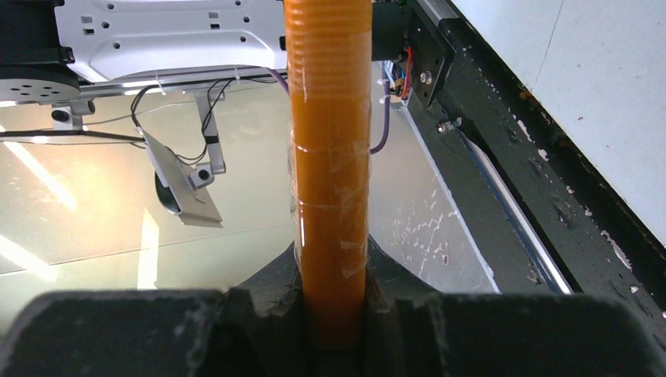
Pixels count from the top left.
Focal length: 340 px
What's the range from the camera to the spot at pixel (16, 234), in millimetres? roughly 1403 millimetres
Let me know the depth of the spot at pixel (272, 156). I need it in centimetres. roughly 146.9 centimetres
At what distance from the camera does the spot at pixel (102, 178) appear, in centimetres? roughly 138.0 centimetres
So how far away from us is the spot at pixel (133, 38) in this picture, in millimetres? roughly 295 millimetres
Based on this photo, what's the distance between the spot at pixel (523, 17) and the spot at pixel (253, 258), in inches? roughly 64.4 inches
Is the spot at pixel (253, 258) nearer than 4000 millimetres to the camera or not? yes
